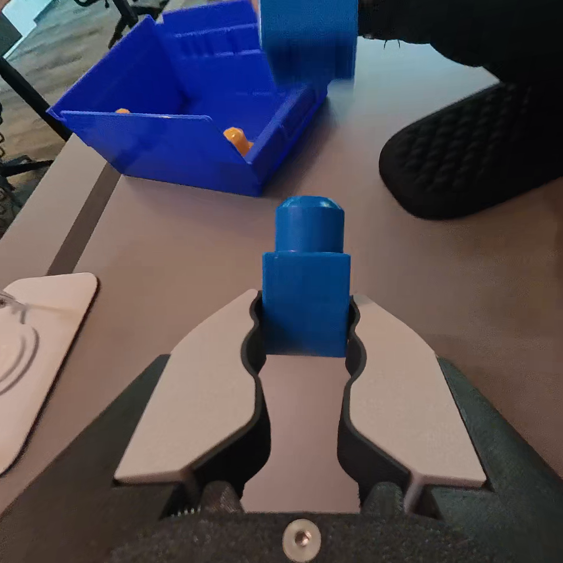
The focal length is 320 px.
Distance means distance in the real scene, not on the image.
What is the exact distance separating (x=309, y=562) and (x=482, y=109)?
384 millimetres

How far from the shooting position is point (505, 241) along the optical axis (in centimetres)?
24.9

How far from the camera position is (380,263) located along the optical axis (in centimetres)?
27.8

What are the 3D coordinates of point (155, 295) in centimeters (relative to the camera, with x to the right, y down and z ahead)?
(-13.2, 2.0, 35.5)

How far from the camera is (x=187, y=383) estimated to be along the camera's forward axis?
0.267 ft

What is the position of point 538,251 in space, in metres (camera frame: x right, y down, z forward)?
(0.200, -0.021, 0.235)

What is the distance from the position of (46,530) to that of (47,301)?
426 millimetres

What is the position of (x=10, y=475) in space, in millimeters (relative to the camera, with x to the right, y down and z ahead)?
(-240, 177, 287)

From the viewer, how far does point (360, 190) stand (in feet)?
1.105

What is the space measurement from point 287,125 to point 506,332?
0.298 metres

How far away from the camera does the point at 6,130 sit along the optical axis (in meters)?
3.197

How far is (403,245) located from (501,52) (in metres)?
0.144

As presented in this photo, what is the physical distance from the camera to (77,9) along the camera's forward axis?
15.416 feet

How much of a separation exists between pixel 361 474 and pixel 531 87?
1.277 ft

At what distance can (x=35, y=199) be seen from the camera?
578 mm

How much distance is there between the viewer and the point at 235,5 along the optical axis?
17.38 inches

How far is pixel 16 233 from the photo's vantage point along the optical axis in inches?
21.13
